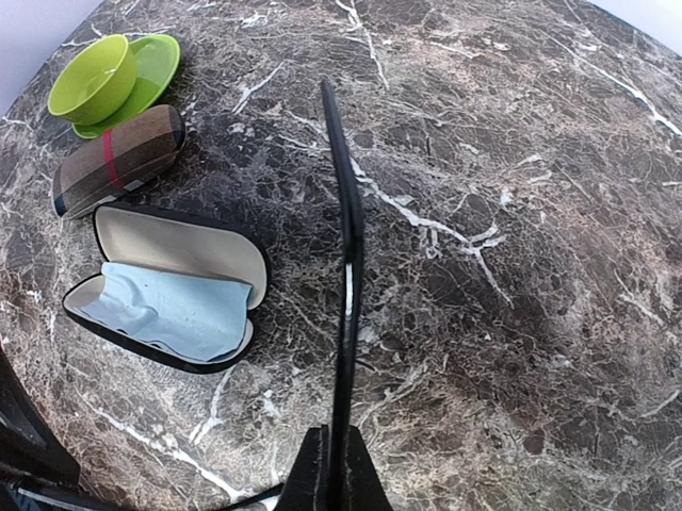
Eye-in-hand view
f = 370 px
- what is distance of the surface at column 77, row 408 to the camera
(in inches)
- 9.6 inches
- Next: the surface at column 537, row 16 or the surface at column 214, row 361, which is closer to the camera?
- the surface at column 214, row 361
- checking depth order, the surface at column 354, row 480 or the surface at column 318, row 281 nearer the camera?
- the surface at column 354, row 480
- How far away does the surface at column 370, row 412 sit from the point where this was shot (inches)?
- 8.4 inches
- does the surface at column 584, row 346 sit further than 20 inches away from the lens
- no
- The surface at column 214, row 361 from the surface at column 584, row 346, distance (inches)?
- 9.3 inches
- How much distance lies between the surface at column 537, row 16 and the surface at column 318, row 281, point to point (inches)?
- 14.1 inches
